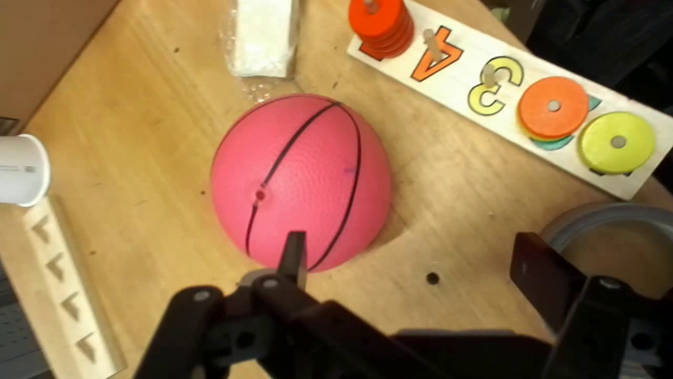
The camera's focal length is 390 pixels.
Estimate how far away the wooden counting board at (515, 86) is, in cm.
24.0
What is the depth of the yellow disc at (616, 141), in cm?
23.0
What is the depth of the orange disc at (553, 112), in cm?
22.6
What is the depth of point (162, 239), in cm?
39.1
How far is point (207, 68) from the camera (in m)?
0.37
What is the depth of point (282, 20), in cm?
31.4
